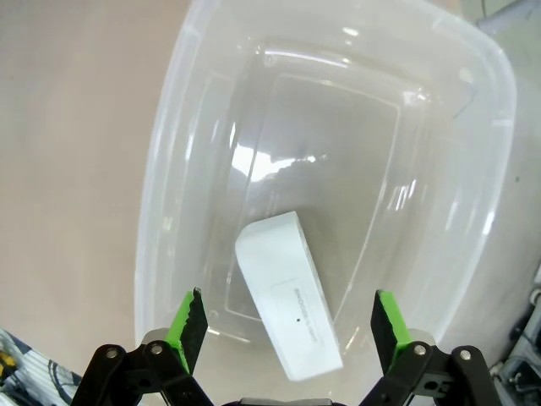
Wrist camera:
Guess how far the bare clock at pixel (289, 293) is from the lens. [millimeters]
About 215 millimeters
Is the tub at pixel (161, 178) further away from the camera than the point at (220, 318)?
No
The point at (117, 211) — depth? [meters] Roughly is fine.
About 0.29 meters
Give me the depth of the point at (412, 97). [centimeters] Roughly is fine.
About 24 centimeters
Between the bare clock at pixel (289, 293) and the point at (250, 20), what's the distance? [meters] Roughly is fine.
About 0.23 meters
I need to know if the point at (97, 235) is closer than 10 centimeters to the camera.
No
